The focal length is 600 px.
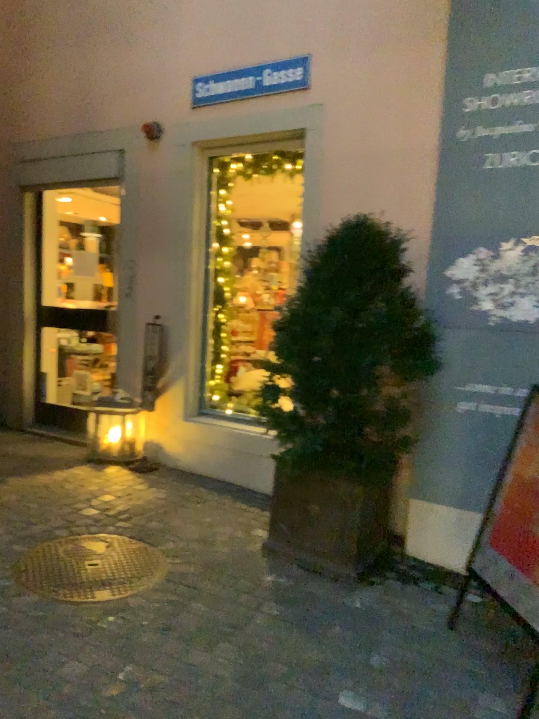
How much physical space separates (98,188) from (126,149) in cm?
37

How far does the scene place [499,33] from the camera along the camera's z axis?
10.3 feet

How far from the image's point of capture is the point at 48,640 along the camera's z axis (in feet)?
7.35

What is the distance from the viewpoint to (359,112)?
367cm

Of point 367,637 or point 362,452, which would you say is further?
point 362,452

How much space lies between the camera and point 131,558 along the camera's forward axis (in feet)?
9.64

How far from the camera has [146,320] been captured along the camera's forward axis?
15.1ft

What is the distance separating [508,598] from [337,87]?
9.86 feet

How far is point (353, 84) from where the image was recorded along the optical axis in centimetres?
368

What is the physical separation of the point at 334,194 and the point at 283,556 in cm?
218

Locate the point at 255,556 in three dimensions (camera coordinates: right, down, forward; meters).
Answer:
(-0.07, 1.07, 3.13)

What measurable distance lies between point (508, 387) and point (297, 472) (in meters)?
1.18

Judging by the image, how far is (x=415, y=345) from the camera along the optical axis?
299 centimetres

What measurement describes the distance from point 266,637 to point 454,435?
1512 millimetres

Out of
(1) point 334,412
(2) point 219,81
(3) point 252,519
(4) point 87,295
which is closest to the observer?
(1) point 334,412

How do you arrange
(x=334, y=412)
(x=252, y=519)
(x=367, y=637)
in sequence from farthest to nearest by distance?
(x=252, y=519)
(x=334, y=412)
(x=367, y=637)

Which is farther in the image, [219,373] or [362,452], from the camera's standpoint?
[219,373]

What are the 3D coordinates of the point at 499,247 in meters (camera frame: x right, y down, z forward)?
(1.21, -0.55, 3.15)

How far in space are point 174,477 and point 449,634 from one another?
2337 mm

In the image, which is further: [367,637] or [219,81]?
[219,81]

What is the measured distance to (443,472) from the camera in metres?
3.30

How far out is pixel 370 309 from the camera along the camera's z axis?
292 centimetres

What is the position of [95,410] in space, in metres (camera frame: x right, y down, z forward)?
(-1.37, 0.46, 4.74)
